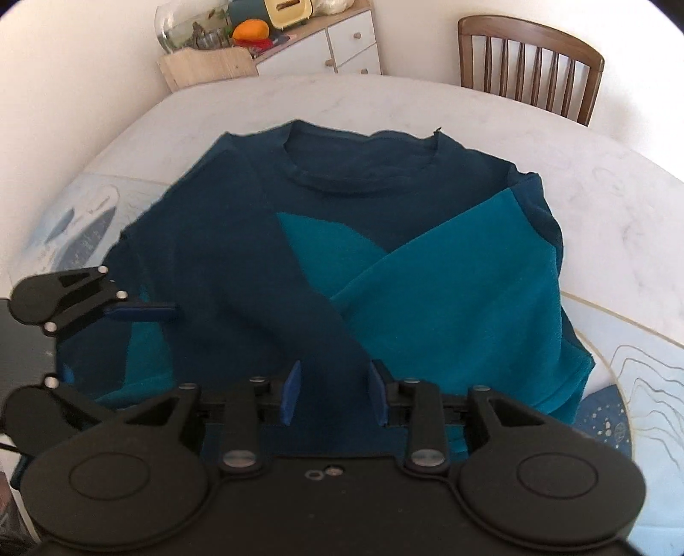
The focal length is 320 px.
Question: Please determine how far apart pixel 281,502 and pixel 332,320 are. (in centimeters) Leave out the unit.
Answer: 13.6

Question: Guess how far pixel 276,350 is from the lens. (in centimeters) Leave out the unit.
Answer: 18.6

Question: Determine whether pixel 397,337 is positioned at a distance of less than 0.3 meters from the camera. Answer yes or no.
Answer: Yes.

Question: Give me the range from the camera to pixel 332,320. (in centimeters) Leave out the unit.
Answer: 18.1

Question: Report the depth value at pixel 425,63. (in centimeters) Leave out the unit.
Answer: 82.4

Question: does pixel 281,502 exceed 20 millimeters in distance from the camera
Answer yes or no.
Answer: Yes.

